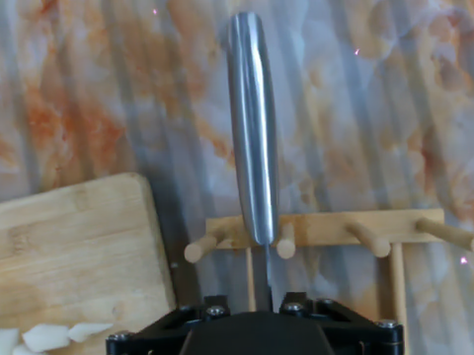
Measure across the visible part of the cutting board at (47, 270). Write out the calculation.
Real size ≈ 9.0 cm
Edges: (31, 197), (59, 324)
Apparent size = √((59 − 31)² + (324 − 197)²) = 130 px
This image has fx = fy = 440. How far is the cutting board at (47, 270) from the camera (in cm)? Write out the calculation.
Distance from the camera = focal length × real size / apparent size = 440 × 9.0 / 130 = 30.5 cm
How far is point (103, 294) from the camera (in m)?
0.31
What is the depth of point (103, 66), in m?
0.33
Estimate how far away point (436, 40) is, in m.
0.31
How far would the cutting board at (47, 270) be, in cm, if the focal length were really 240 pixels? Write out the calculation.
Distance from the camera = focal length × real size / apparent size = 240 × 9.0 / 130 = 16.6 cm
